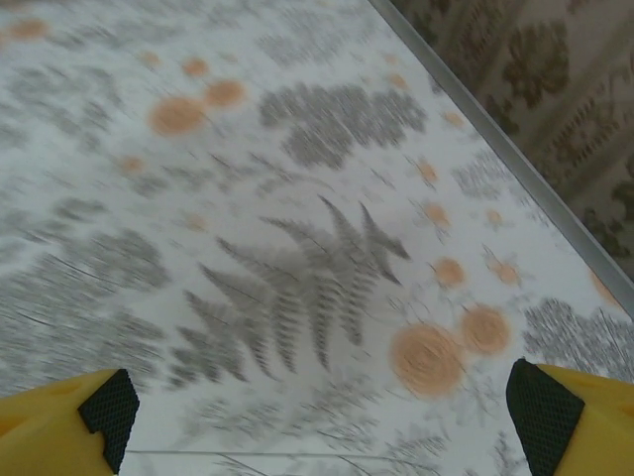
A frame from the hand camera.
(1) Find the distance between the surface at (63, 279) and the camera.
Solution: 21.9 centimetres
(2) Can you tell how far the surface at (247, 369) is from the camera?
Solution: 20.4 centimetres
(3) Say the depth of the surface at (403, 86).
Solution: 32.4 centimetres
